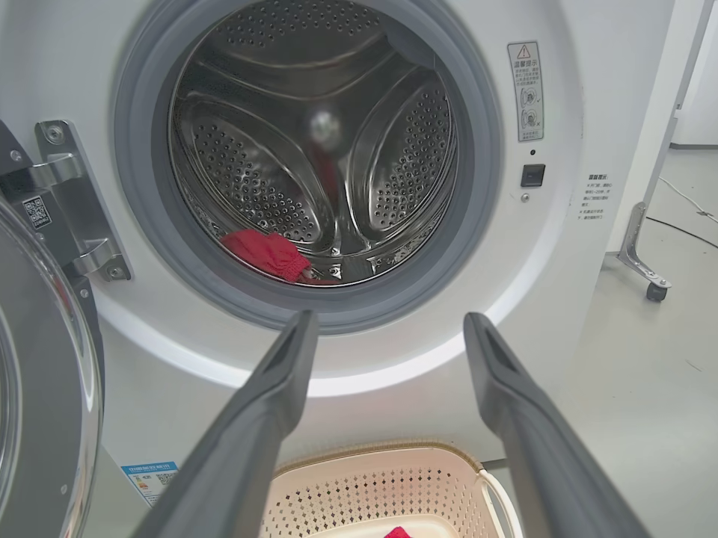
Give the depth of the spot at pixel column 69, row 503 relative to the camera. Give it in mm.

206

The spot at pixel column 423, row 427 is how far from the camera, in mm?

447

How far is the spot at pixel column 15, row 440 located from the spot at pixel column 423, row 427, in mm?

371

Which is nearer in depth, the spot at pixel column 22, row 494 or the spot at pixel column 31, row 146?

spot at pixel column 22, row 494

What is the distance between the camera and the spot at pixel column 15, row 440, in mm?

218

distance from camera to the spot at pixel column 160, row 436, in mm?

415

